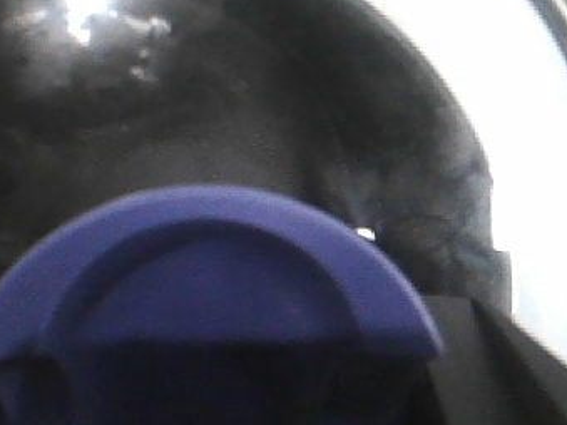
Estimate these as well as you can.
[request] Which is further off, point (107, 143) or point (245, 245)?
[reply] point (107, 143)
[request] Taking 41 cm as the threshold, is point (173, 89) beyond it from the camera? (Y/N)
[reply] N
[request] Is point (126, 56) at less than 50 cm from the camera? (Y/N)
[reply] Y
[request] State how much farther from the camera point (338, 29) is than point (9, 372).
[reply] 13.5 cm
[request] Q: distance between point (338, 29) and point (234, 52)?
[reply] 2.9 cm
[request] What's the depth to point (234, 52)?
[reply] 22.5 cm
[request] How far apart are point (245, 245) and point (126, 56) in real space, point to point?
[reply] 13.8 cm
